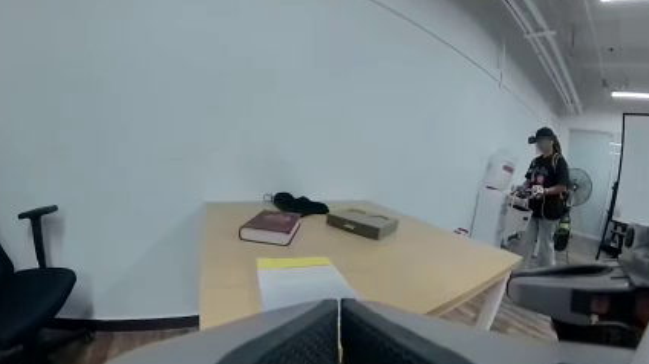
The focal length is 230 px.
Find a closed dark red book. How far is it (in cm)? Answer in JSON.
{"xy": [269, 228], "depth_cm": 68.4}
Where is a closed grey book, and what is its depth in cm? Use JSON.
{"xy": [362, 225], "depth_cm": 83.2}
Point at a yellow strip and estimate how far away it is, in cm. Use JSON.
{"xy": [294, 262], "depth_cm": 55.1}
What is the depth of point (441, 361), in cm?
5.6
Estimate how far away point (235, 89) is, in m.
1.030
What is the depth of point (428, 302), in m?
0.448
